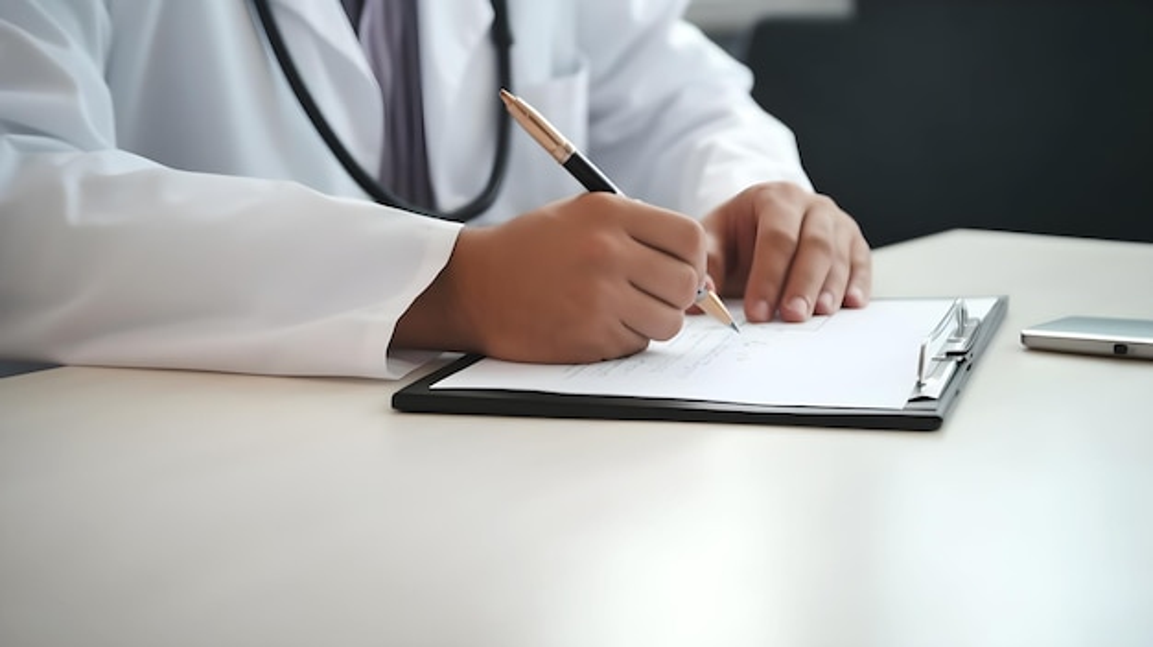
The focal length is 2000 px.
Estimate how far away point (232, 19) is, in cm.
123.7
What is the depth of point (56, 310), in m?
0.98
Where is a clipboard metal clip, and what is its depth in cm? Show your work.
Location: (947, 345)
Endpoints: (920, 389), (967, 308)
Span in pixels = √((967 − 920)² + (389 − 308)²) = 94 px
Actual span ≈ 4.5 cm
Depth = focal length × actual span ÷ span in pixels = 2000 × 4.5 ÷ 94 = 95.7 cm
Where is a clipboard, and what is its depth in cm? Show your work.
Location: (918, 411)
Endpoints: (393, 406), (978, 362)
Span in pixels = √((978 − 393)² + (406 − 362)²) = 587 px
Actual span ≈ 25.9 cm
Depth = focal length × actual span ÷ span in pixels = 2000 × 25.9 ÷ 587 = 88.2 cm
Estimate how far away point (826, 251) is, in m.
1.08
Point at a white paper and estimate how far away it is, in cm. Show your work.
Location: (748, 360)
Endpoints: (433, 388), (986, 310)
Span in pixels = √((986 − 433)² + (388 − 310)²) = 558 px
Actual span ≈ 26.2 cm
Depth = focal length × actual span ÷ span in pixels = 2000 × 26.2 ÷ 558 = 93.9 cm
